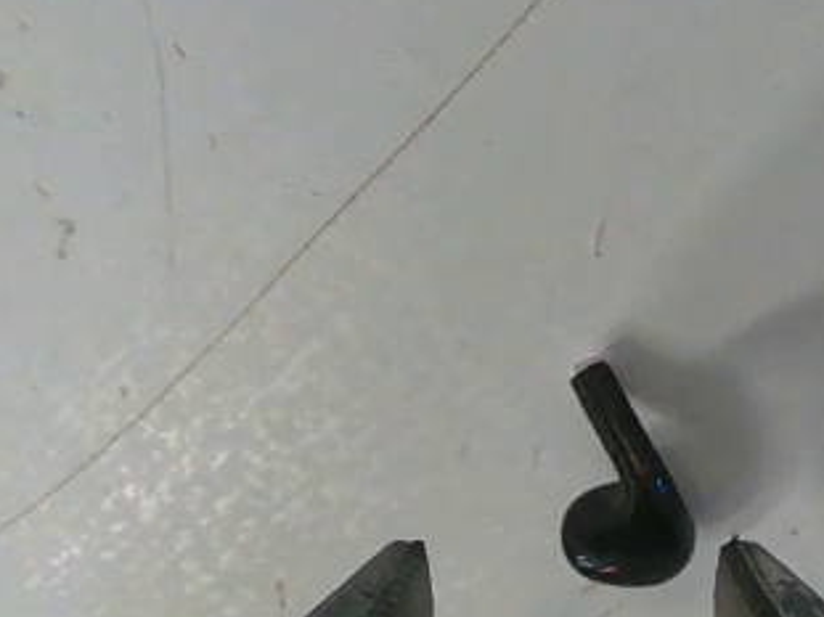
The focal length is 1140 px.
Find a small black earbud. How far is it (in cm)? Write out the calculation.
Pixel: (626, 528)
Opposite edges: (629, 403), (629, 586)
Apparent span = 586 − 403 = 183 px
Physical span ≈ 2.5 cm
Depth = focal length × physical span / apparent span = 1140 × 2.5 / 183 = 15.6 cm
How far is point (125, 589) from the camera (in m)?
0.217
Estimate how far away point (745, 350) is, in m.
0.153
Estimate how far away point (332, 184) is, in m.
0.167
